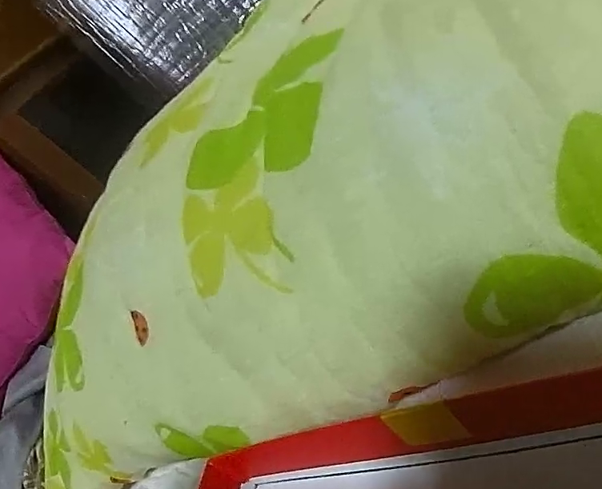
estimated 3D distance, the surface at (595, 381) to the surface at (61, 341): 36.5 centimeters
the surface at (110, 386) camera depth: 28.5 centimeters
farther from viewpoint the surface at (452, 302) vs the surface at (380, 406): The surface at (380, 406)
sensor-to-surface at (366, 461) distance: 17.1 centimeters
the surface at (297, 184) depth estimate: 18.8 centimeters
